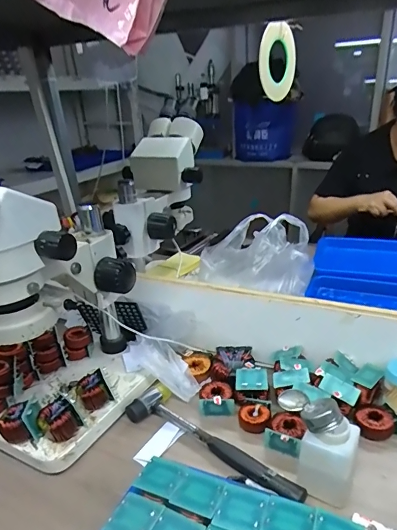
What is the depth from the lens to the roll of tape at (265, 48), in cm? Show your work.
Edges: (277, 21), (277, 102)
Real size across the view ~ 17.4 cm
Size in pixels = 102 - 21 = 81 px
Focal length ~ 390 px
Depth = focal length * real size / size in pixels = 390 * 17.4 / 81 = 83.8 cm
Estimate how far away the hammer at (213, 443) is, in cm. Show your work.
Edges: (128, 404), (307, 495)
Real size across the view ~ 26.6 cm
Size in pixels = sqrt((307 - 128)**2 + (495 - 404)**2) = 201 px
Depth = focal length * real size / size in pixels = 390 * 26.6 / 201 = 51.6 cm
